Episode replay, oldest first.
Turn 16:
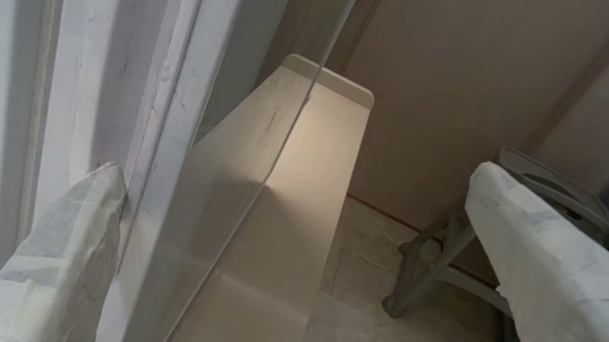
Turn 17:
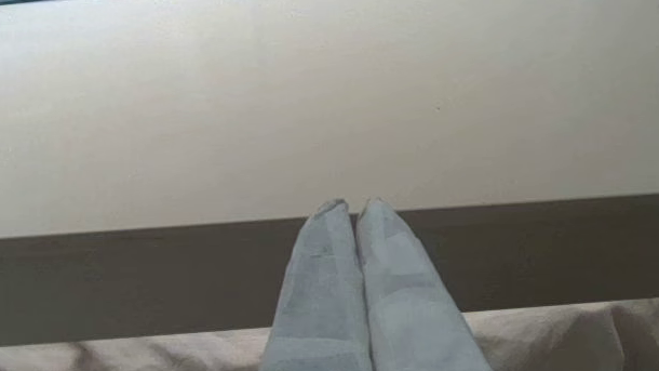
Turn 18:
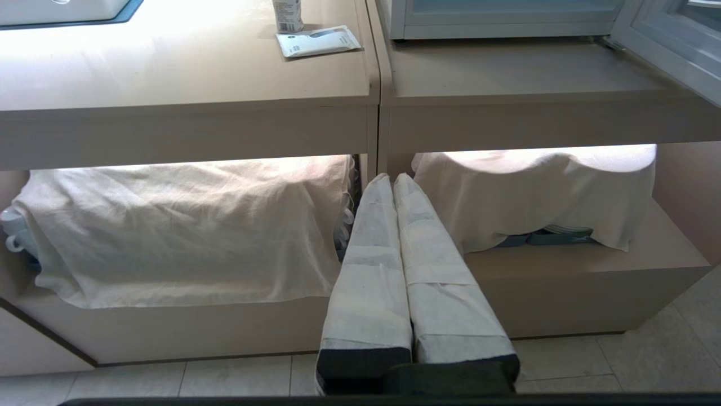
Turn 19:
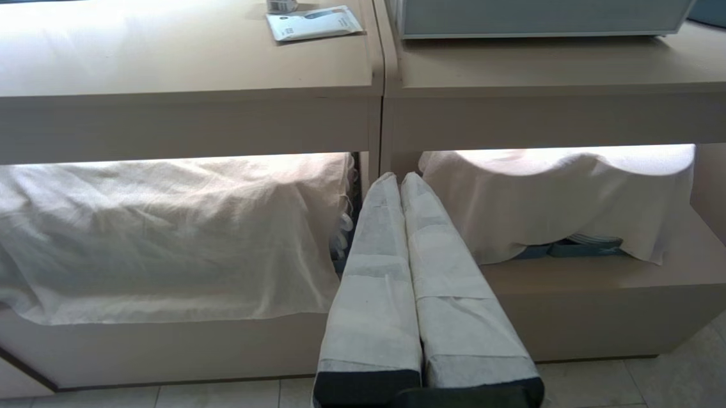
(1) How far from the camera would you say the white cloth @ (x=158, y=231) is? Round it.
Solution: 0.8 m.
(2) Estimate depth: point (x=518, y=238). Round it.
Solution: 0.8 m.
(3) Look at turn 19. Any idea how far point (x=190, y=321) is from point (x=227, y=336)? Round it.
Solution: 0.1 m.
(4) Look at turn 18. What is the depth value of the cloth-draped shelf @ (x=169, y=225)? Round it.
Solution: 0.8 m.
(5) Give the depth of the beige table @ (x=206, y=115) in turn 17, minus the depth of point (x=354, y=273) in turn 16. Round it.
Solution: -1.5 m.
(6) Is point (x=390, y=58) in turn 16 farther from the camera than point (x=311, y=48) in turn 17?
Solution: Yep.
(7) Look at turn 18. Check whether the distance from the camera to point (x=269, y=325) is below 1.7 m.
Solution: Yep.
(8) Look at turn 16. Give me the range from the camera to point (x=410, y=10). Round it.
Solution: 1.8 m.
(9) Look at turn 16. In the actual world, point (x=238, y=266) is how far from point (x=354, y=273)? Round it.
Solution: 1.6 m.
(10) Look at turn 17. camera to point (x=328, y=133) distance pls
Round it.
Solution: 0.4 m.
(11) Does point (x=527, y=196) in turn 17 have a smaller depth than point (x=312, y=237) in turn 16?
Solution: Yep.
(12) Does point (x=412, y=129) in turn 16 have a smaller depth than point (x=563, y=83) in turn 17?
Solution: Nope.
